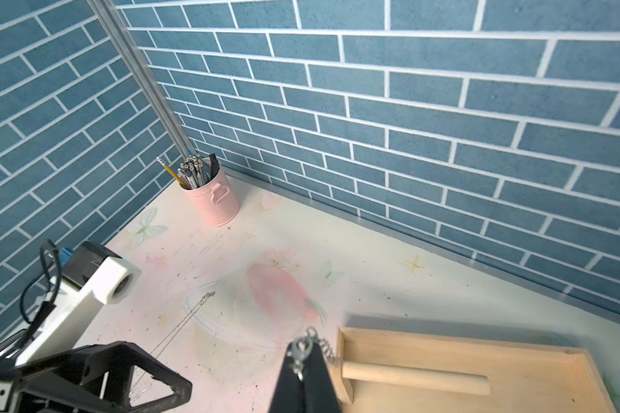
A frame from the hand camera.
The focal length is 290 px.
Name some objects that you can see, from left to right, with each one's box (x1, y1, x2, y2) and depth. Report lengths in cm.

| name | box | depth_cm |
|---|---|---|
| pink metal bucket | [185, 167, 240, 226] | 61.6 |
| wooden rod | [342, 361, 490, 395] | 26.7 |

